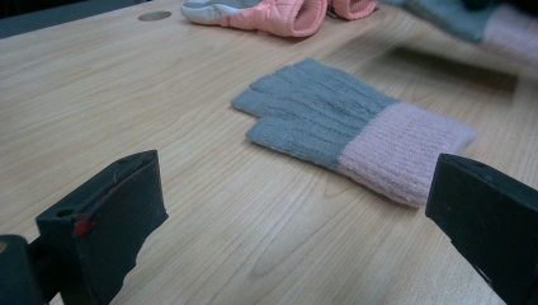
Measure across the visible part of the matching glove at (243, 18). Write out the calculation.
Real span ≈ 18.4 cm
Edge pixels: (187, 18), (322, 18)
Span in pixels = 322 - 187 = 135 px
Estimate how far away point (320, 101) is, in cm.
20.9
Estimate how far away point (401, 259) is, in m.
0.127
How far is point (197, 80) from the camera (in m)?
0.262
